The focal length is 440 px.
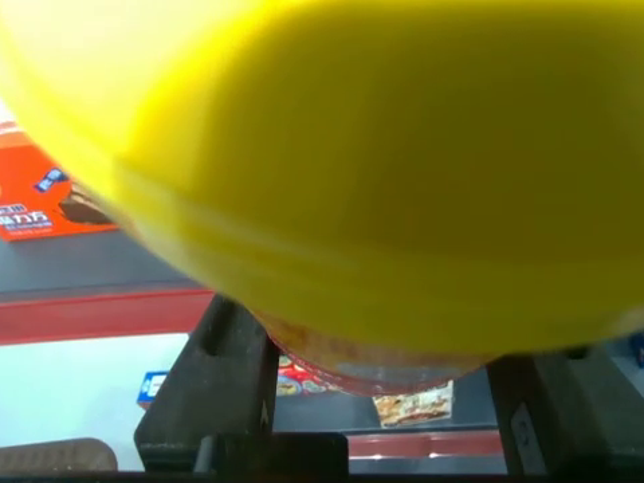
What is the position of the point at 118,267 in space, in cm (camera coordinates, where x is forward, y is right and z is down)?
(37.5, -17.1, 2.2)

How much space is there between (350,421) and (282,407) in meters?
0.108

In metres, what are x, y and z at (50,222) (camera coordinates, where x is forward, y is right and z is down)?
(0.402, -0.244, -0.017)

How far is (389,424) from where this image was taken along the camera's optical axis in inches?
24.64

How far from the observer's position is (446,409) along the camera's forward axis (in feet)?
2.012

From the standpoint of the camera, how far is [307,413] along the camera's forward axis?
66.8 cm

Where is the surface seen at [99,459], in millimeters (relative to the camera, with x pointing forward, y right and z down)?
(330, -166, 163)

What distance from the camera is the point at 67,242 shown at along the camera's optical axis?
1.334 ft

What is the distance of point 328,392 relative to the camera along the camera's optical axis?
67.6 centimetres

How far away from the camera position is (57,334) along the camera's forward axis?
37.8cm

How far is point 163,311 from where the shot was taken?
36.0 centimetres

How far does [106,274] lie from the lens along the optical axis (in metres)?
0.372

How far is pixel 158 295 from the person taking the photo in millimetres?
353
